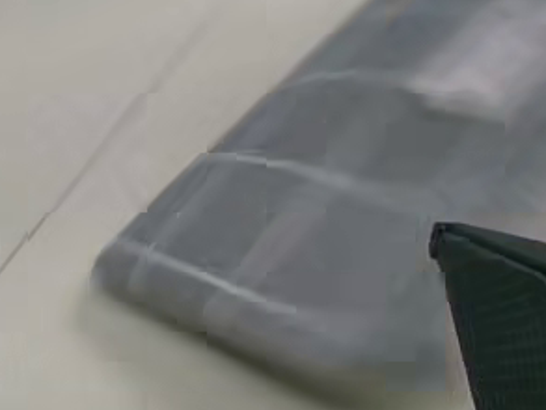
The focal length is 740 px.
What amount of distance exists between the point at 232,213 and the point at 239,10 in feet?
0.63

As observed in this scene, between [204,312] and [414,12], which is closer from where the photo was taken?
[204,312]

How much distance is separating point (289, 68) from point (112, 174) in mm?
87

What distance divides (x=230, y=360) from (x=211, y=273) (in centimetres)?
2.3

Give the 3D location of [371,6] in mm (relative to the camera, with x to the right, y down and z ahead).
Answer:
(35, -73, 278)

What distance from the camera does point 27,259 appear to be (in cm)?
24.9

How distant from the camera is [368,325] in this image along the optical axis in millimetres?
173

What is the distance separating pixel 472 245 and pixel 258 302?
93 mm

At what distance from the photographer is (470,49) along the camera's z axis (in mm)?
239

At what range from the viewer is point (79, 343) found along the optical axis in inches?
8.22

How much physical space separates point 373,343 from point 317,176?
0.200 feet

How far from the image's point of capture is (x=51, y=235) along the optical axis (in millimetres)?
258

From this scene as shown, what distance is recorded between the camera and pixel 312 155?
220 mm

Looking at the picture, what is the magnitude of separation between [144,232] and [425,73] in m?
0.10

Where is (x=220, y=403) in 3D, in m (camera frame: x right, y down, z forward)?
(-0.013, 0.048, 0.182)

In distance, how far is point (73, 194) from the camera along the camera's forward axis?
0.912ft

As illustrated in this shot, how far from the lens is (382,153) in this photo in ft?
0.70

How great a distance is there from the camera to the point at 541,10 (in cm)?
24.3

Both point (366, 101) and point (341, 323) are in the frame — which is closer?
point (341, 323)

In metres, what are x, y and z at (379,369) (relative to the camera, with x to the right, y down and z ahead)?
(0.022, 0.035, 0.163)

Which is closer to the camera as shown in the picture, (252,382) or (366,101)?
(252,382)
